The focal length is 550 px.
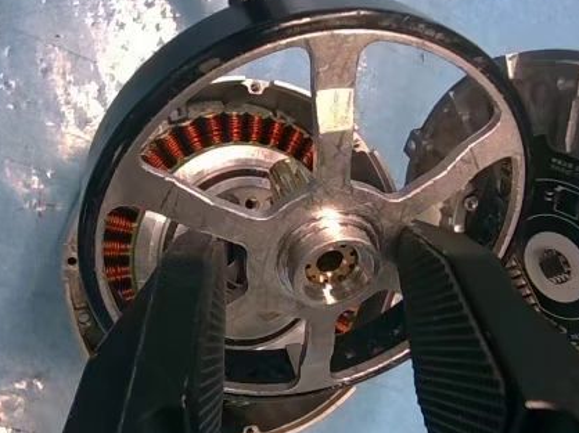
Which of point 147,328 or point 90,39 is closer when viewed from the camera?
point 147,328

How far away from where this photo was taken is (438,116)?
10.9cm

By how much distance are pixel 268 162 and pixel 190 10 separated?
0.088 meters

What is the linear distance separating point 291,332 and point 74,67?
105mm

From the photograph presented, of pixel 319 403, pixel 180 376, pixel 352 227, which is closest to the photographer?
pixel 180 376

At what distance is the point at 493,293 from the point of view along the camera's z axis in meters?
0.074

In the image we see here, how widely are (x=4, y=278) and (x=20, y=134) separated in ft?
0.136

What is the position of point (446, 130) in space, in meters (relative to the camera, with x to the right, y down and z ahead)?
(0.030, -0.016, 0.106)

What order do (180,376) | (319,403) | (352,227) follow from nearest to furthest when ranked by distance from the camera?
(180,376) → (352,227) → (319,403)

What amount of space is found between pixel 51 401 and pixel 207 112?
0.349 ft

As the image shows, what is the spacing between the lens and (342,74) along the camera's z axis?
0.082 metres

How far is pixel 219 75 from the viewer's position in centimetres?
7.9

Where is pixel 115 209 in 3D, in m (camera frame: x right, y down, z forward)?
(-0.029, -0.001, 0.090)

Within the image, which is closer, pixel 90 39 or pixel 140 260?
pixel 140 260

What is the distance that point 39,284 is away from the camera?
0.156 meters

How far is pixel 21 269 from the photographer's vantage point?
15.4 cm

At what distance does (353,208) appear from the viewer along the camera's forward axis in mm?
93

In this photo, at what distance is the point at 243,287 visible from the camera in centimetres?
10.1

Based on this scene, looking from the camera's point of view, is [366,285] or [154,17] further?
[154,17]

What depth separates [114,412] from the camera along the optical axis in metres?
0.060

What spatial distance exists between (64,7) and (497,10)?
0.588 feet

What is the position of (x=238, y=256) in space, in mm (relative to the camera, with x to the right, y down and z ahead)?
(-9, 7, 99)
